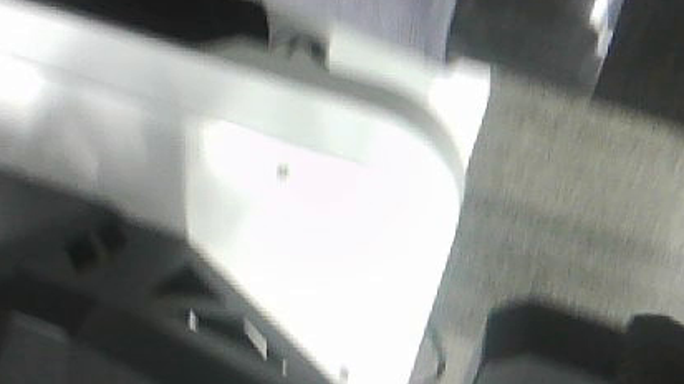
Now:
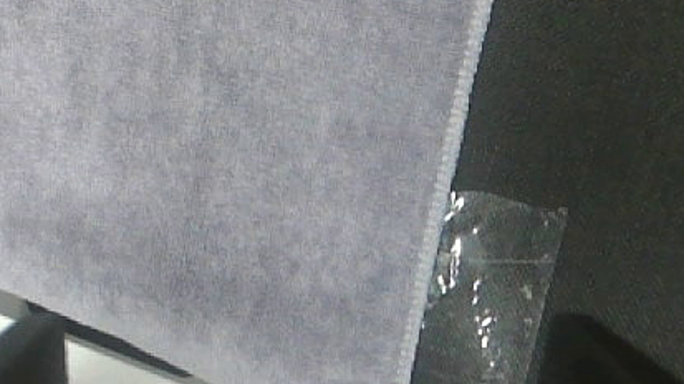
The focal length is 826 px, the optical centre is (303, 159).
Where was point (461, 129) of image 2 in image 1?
out of view
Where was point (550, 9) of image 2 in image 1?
out of view
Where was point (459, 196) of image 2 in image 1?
out of view
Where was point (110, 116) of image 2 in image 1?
out of view
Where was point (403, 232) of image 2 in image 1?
out of view
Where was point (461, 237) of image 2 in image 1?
out of view
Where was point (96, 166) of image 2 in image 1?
out of view
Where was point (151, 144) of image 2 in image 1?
out of view
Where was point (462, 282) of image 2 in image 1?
out of view
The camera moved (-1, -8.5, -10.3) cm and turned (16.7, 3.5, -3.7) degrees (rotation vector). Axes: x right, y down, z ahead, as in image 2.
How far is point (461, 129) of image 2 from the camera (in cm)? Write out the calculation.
Same point in image 1: out of view, so can't triangulate
Depth ≈ 29.7 cm
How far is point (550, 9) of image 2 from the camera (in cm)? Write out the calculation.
Same point in image 1: out of view, so can't triangulate
Depth ≈ 28.3 cm
